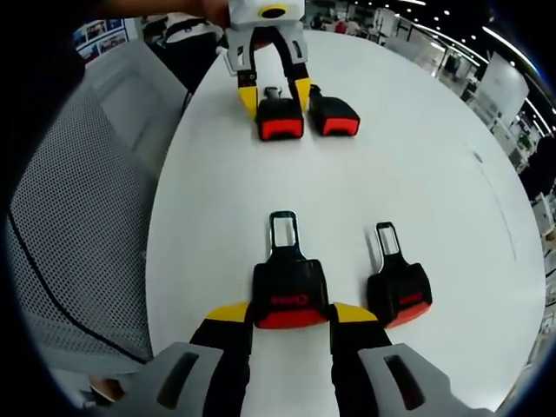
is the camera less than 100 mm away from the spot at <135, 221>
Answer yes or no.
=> no
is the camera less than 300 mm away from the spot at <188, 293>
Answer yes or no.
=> yes
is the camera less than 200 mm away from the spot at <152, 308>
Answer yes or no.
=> yes
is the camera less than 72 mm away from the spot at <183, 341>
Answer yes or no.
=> no
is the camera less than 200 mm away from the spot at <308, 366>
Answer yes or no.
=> yes
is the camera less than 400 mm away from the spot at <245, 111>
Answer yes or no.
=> yes
